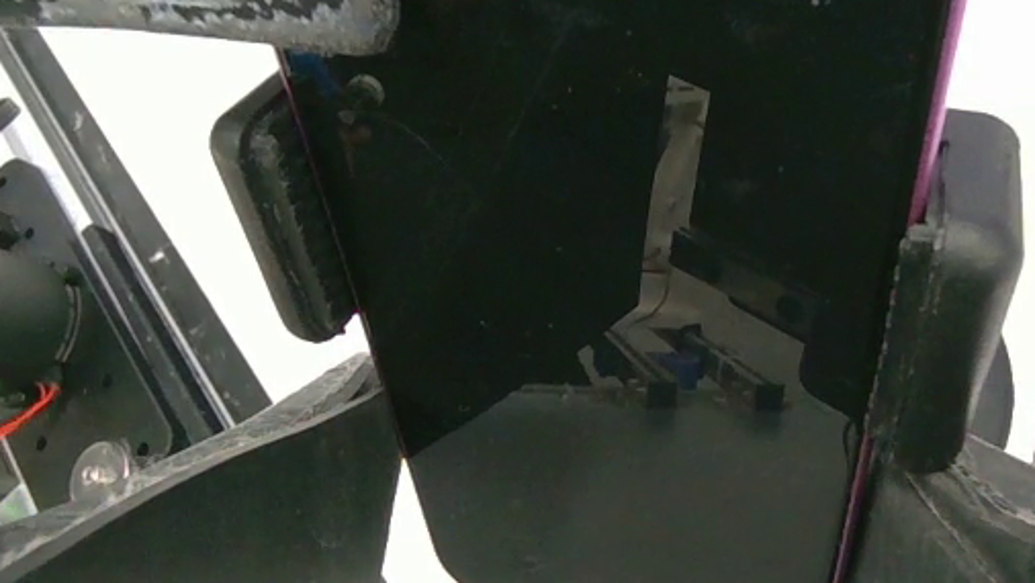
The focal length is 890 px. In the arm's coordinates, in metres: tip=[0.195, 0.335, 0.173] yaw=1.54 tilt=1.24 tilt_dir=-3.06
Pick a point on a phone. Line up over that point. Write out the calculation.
Phone: at (626, 148)
Spot straight below the gripper: (614, 384)
Offset right in the picture ≈ 0.022 m
Offset up in the picture ≈ 0.009 m
Picture right, in the arm's axes = (cos(yaw), sin(yaw)) = (cos(1.54), sin(1.54)) = (0.031, 1.000)
Picture up, in the arm's axes = (-sin(yaw), cos(yaw)) = (-1.000, 0.031)
Move = offset right * picture right + offset up * picture up = 0.022 * (0.031, 1.000) + 0.009 * (-1.000, 0.031) = (-0.008, 0.022) m
Target = tip + move = (0.195, 0.335) + (-0.008, 0.022) = (0.187, 0.357) m
Length of the move = sqrt((-0.008)^2 + 0.022^2) = 0.023 m
Already lined up (within 0.02 m)? 0.023 >= 0.02, so no
